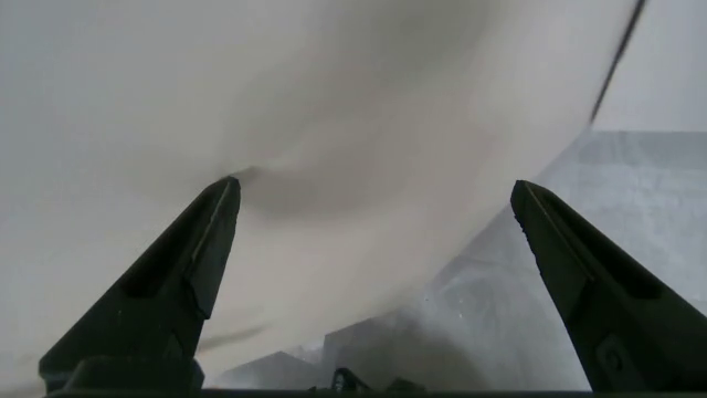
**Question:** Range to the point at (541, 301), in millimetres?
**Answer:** 601 mm

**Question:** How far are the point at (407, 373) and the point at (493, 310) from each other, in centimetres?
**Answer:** 20.2 cm

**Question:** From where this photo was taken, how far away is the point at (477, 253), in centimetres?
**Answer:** 67.2 cm

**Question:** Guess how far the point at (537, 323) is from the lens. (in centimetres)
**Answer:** 60.1 cm

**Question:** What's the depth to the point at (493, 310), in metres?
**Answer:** 0.637 m

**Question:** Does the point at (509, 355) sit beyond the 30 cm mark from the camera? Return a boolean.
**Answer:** true

